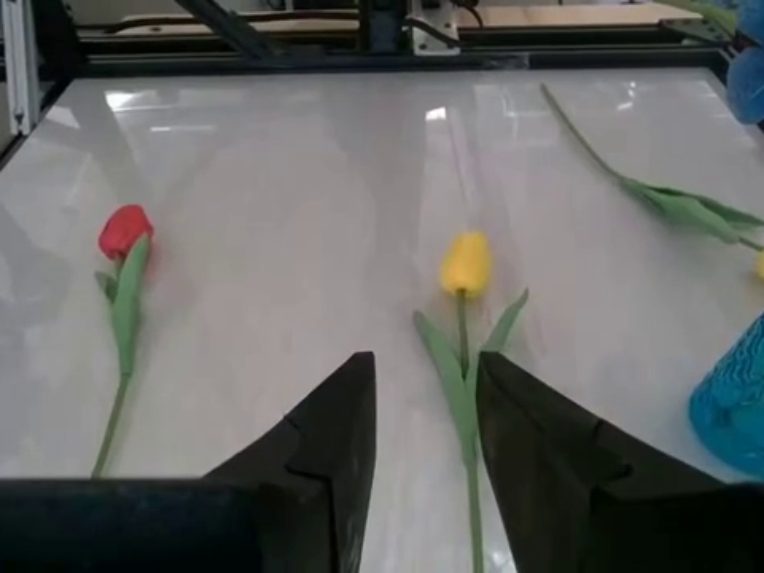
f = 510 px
**Which direction in the camera image, left or right, would you advise sending the gripper so it ends up farther from the green leaf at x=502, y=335?
A) left B) right**
A) left

**If the photo were mistakenly rotated 180 degrees and then flipped left-to-right, which side of centre would the green leaf be on, left or right?
A) right B) left**
A) right

